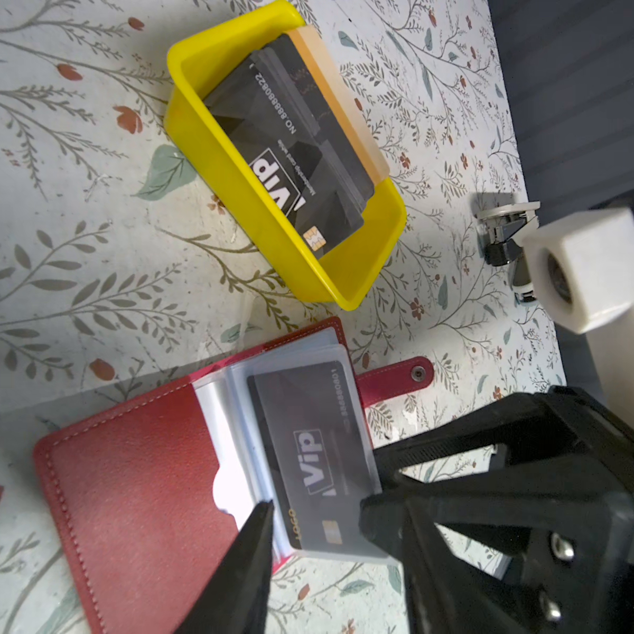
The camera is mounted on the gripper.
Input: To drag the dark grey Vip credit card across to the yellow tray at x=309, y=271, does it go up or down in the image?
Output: up
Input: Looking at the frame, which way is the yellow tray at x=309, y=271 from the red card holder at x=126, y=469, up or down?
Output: up
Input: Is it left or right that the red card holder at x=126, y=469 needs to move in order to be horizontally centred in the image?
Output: right
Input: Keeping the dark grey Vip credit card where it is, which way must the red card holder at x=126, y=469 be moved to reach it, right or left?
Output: right
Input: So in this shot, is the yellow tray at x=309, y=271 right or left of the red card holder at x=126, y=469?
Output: right
